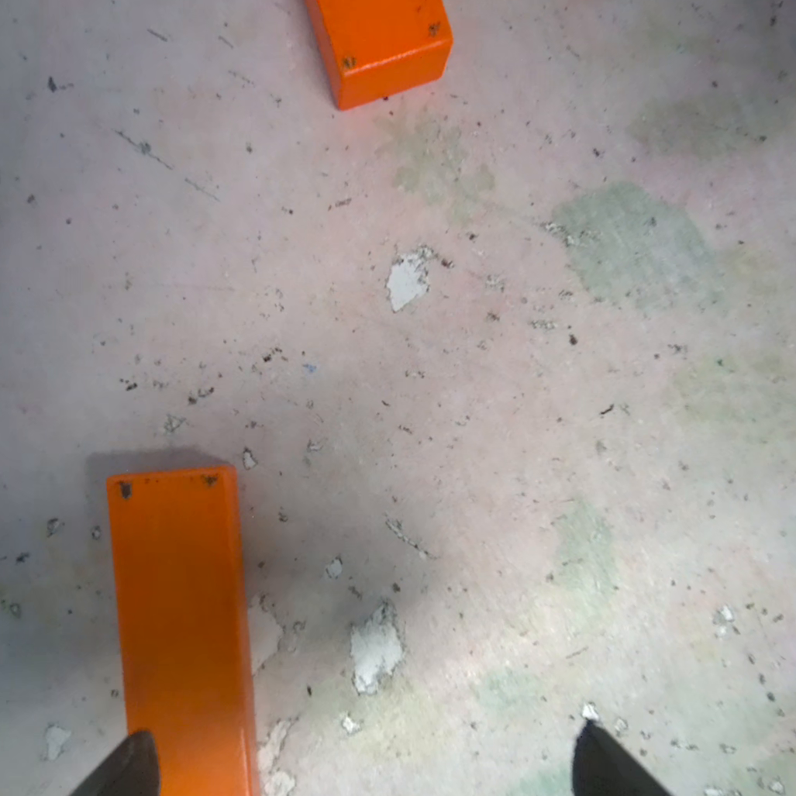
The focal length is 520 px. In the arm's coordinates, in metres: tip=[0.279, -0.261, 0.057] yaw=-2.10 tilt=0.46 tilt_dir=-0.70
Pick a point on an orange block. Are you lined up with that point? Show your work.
Orange block: at (185, 653)
Going straight down, the gripper lands at: (350, 642)
Offset right in the picture ≈ -0.039 m
Offset up in the picture ≈ 0.006 m (measured in the arm's xy plane; from this camera angle, the point appears below the landing spot)
Picture right, in the arm's axes = (cos(yaw), sin(yaw)) = (cos(-2.10), sin(-2.10)) = (-0.505, -0.863)
Picture up, in the arm's axes = (-sin(yaw), cos(yaw)) = (0.863, -0.505)
Move = offset right * picture right + offset up * picture up = -0.039 * (-0.505, -0.863) + 0.006 * (0.863, -0.505) = (0.025, 0.031) m
New position = tip + move = (0.279, -0.261) + (0.025, 0.031) = (0.304, -0.230) m
Distance to move = sqrt(0.025^2 + 0.031^2) = 0.040 m
Lined up (within 0.02 m)? 0.040 >= 0.02, so no
